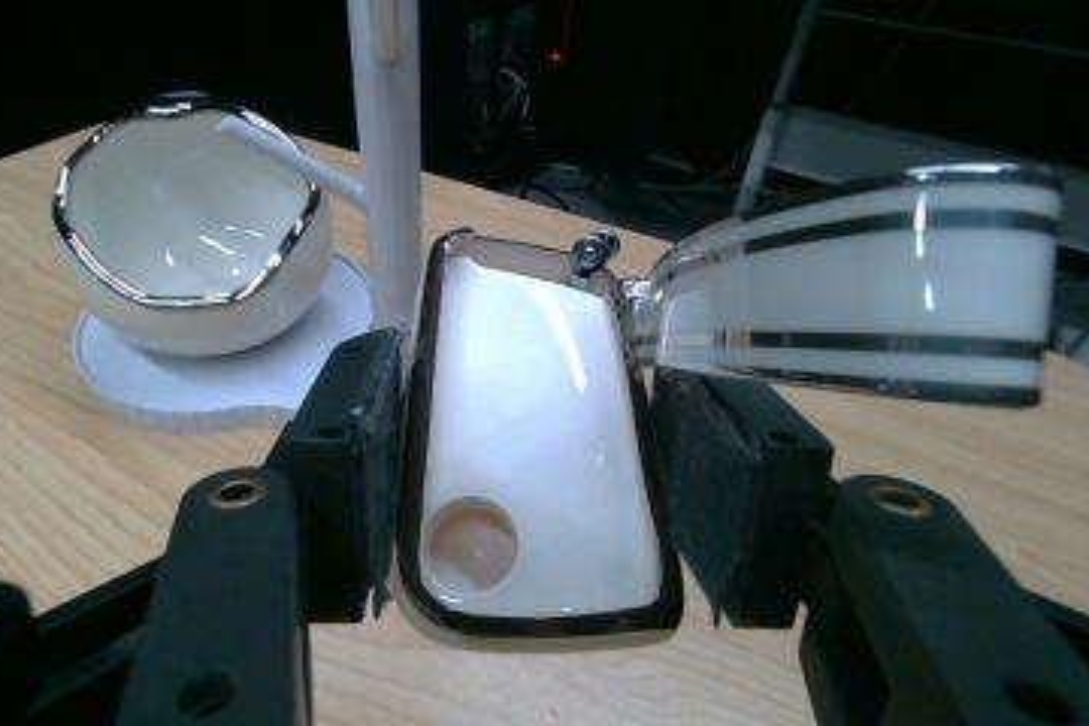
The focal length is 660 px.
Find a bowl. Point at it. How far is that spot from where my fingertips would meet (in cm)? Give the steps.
Where the fingertips would meet: at (525, 401), depth ~ 11.2 cm
Bowl: at (192, 219), depth ~ 37.4 cm
Forward = object depth - fingertip depth = 37.4 - 11.2 = 26.2 cm
Right of the fingertips ~ -17.0 cm
Down from the fingertips ~ -8.8 cm
Distance = sqrt(forward**2 + right**2 + down**2) = sqrt(26.2**2 + (-17.0)**2 + (-8.8)**2) = 32.4 cm
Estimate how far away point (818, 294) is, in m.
0.062
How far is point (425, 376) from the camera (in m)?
0.101
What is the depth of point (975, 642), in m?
0.050
